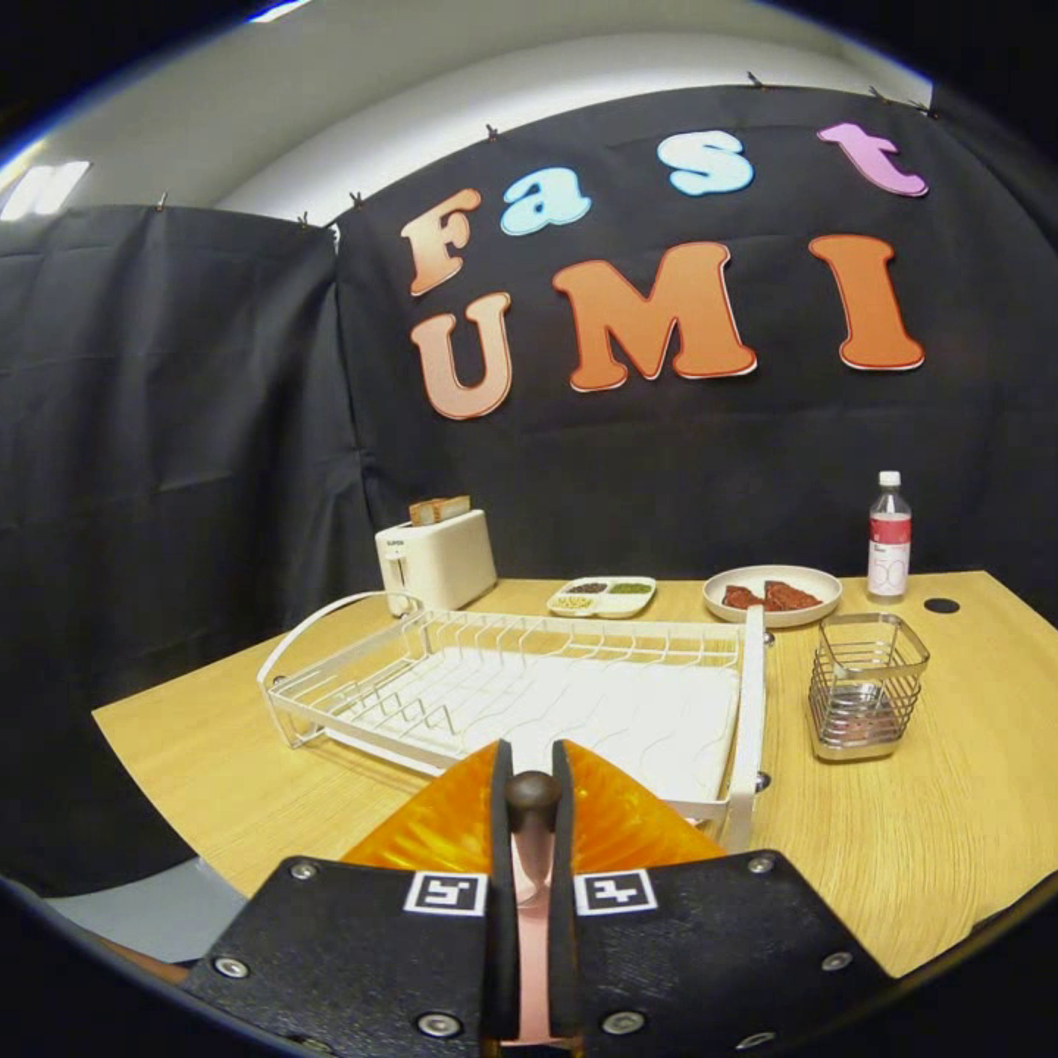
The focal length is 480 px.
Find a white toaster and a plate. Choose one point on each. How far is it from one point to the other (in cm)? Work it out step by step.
White toaster: pixel (432, 556), depth ~ 71.0 cm
Plate: pixel (609, 604), depth ~ 68.3 cm
Difference in the image plane ~ 27.1 cm
Depth difference = 71.0 - 68.3 = 2.7 cm
Straight-line distance = sqrt(difference in the image plane**2 + depth difference**2) = sqrt(27.1**2 + 2.7**2) = 27.2 cm
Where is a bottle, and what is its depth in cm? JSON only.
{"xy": [889, 519], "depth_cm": 49.0}
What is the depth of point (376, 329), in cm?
107.7
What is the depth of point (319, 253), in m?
1.055
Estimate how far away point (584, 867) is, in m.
0.074
